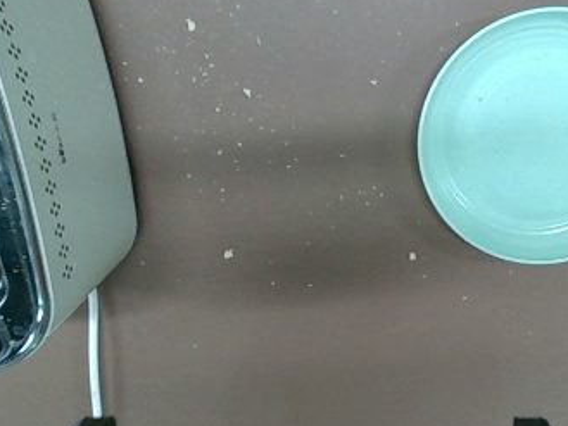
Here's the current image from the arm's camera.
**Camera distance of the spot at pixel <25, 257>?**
383 millimetres.

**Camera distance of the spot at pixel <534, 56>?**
482 millimetres.

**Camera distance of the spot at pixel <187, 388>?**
605 millimetres.

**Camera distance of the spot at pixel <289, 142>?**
530 millimetres.

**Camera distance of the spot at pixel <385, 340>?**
572 millimetres.

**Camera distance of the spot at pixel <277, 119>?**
525 millimetres.

